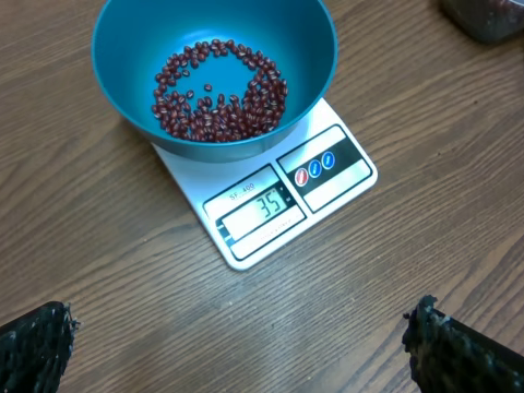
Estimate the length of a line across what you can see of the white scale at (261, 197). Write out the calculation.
True size ≈ 15.1 cm
Edges: (195, 211), (340, 119)
Size in pixels = sqrt((340 - 195)^2 + (211 - 119)^2) = 172 px
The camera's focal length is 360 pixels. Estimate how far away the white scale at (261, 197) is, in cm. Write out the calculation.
Depth = focal length * true size / size in pixels = 360 * 15.1 / 172 = 31.6 cm
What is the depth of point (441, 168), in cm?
32.8
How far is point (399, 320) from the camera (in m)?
0.281
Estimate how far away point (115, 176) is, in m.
0.316
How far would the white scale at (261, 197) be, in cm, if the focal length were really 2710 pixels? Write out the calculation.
Depth = focal length * true size / size in pixels = 2710 * 15.1 / 172 = 237.9 cm
